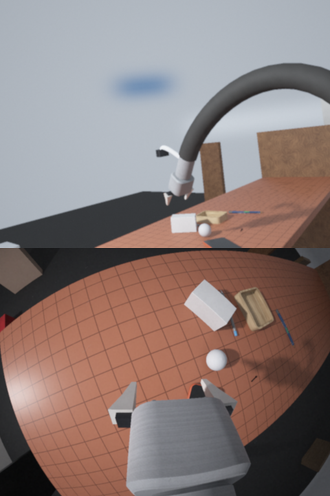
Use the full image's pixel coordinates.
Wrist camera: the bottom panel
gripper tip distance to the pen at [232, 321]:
26 cm
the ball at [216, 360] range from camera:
25 cm
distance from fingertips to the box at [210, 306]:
19 cm
